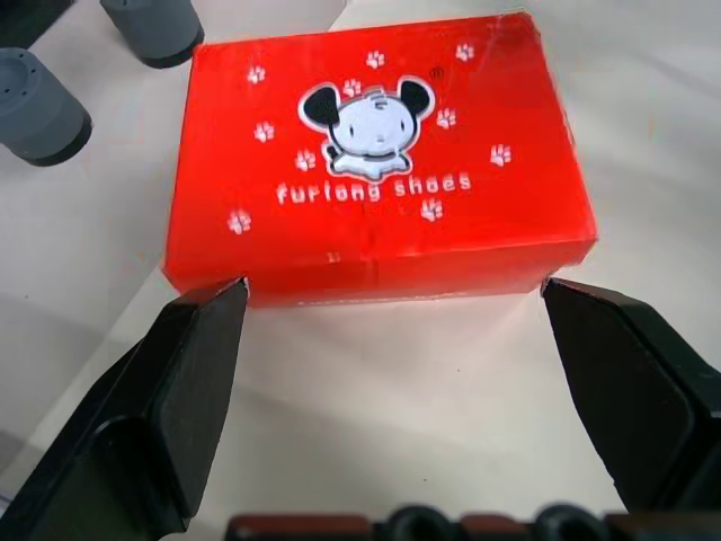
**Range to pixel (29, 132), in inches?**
11.8

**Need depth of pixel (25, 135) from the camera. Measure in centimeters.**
29.7

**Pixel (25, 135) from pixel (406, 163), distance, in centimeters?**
26.6

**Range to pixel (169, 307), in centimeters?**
7.9

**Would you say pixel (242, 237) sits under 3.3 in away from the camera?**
nope

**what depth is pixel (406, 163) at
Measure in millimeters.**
207

